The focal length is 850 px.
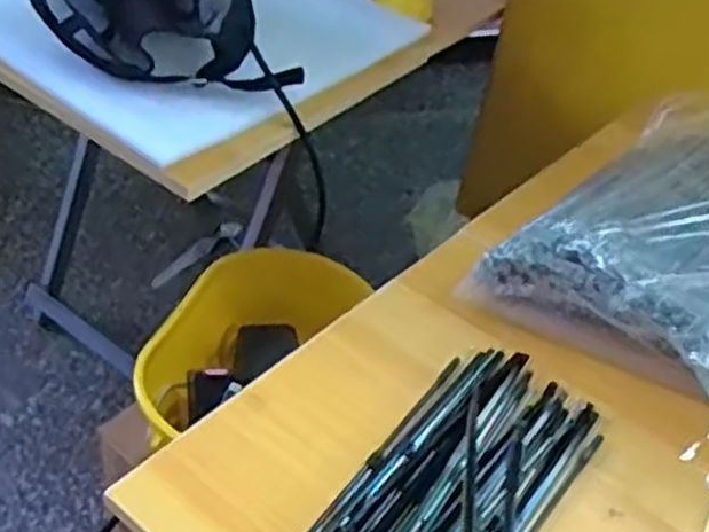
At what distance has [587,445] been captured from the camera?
44.7 centimetres

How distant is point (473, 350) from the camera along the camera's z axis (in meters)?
0.485

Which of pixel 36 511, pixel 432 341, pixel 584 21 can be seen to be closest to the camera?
pixel 432 341

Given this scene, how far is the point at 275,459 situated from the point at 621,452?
0.182 m

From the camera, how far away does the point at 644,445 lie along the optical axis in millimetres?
453

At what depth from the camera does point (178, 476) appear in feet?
1.336

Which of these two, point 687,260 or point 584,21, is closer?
point 687,260

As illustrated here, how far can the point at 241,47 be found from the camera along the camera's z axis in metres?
0.656

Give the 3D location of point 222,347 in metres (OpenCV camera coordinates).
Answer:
(-0.122, 0.076, 0.765)

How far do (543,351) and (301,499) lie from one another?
6.77 inches

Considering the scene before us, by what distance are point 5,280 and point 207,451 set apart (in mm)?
929

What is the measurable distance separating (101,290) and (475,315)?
0.862m

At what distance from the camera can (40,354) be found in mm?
1129

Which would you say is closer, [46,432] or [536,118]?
[536,118]

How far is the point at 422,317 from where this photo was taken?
493 millimetres

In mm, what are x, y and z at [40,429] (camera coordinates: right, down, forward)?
(-395, 206, 1031)

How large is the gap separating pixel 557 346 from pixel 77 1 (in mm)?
469

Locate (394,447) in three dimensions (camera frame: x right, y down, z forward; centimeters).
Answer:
(2.0, 9.2, 42.3)

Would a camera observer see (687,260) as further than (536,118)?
No

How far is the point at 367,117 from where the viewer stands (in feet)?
5.443

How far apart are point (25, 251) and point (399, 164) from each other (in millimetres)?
708

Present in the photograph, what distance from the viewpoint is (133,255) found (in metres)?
1.298

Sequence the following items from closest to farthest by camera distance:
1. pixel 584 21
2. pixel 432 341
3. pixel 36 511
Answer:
pixel 432 341
pixel 584 21
pixel 36 511
